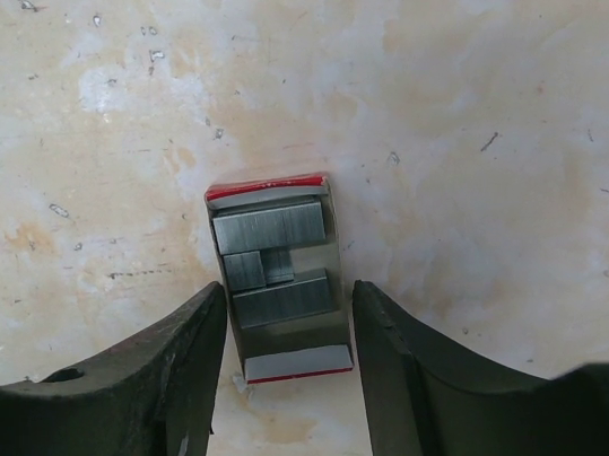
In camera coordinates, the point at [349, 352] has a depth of 15.3 cm.
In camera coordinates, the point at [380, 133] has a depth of 13.8 cm.
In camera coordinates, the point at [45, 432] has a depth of 4.6 cm.
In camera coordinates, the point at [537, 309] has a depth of 15.7 cm.
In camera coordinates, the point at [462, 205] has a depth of 14.5 cm.
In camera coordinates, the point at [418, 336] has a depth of 9.6 cm.
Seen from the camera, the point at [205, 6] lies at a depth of 12.7 cm.
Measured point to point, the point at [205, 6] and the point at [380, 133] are 6.3 cm apart.
